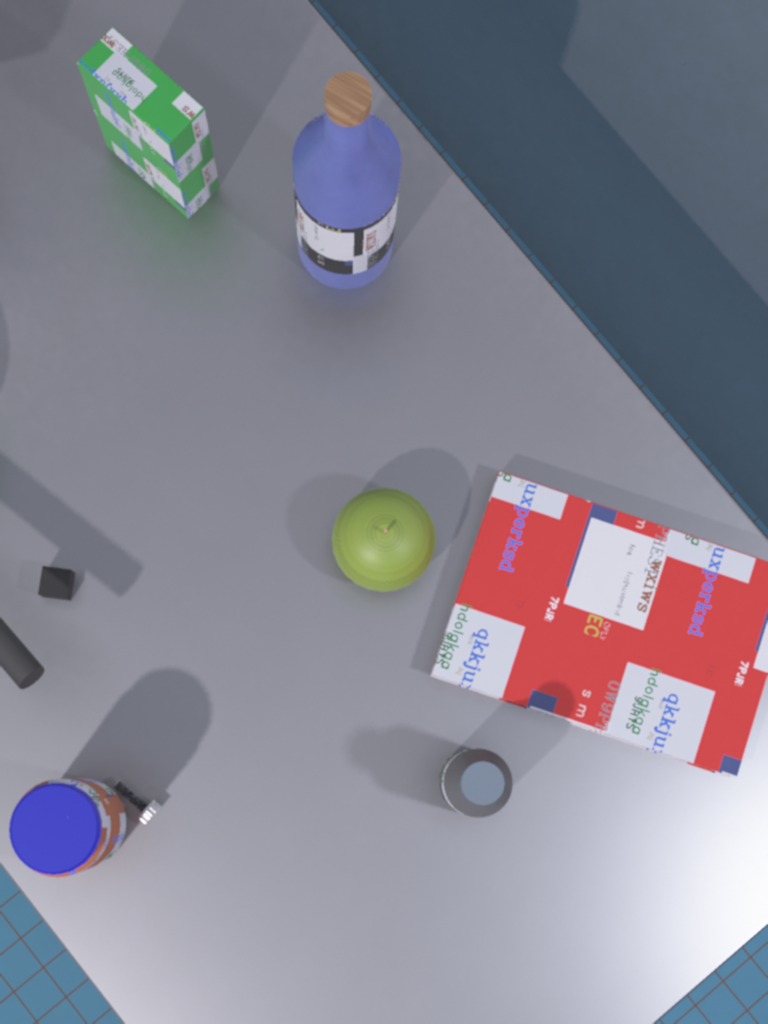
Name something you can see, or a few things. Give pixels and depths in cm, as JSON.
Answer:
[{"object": "bolt", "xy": [138, 803], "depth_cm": 127.2}, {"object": "bottle", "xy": [475, 782], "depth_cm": 117.9}]

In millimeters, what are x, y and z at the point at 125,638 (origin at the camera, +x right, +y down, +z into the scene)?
(-199, 97, 1303)

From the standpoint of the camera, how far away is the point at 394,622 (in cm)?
131.0

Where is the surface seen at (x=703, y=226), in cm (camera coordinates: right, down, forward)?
(29.3, -26.2, 155.1)

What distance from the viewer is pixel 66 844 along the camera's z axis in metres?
1.149

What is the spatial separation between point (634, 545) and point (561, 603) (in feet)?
0.238

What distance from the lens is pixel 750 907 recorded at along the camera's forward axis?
4.216 feet

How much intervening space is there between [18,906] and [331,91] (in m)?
1.163

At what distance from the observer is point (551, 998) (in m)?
1.270

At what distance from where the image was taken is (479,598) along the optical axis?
4.234 ft

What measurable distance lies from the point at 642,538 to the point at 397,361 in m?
0.238

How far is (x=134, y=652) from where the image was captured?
4.269 ft

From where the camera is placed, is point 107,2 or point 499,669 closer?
point 499,669

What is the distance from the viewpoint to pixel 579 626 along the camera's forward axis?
4.230 ft

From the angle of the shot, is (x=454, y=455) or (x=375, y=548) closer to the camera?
(x=375, y=548)

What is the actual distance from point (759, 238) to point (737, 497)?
58.1 cm

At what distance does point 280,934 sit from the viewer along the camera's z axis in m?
1.272
